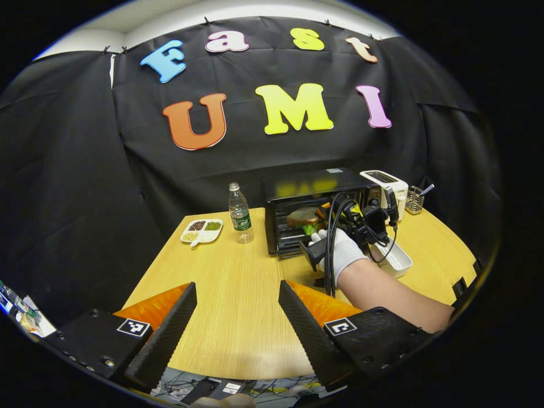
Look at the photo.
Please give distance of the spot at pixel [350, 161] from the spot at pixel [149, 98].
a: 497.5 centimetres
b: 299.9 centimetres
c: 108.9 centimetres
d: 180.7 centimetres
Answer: c
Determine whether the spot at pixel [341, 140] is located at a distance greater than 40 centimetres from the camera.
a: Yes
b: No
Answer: a
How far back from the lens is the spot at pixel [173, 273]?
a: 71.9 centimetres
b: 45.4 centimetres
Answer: b
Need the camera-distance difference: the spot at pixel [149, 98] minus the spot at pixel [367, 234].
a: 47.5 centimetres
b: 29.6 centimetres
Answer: b
